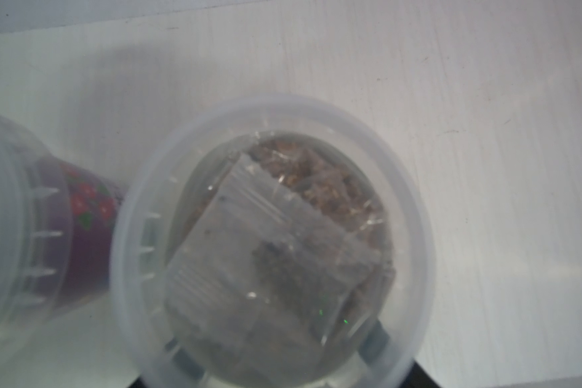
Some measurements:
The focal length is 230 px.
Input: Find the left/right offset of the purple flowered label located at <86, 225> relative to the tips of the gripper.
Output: 64 millimetres left
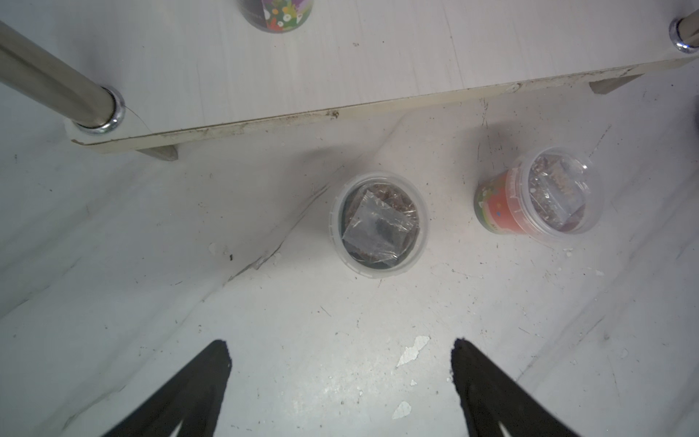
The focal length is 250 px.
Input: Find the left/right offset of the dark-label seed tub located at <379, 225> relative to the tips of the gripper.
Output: 25 millimetres right
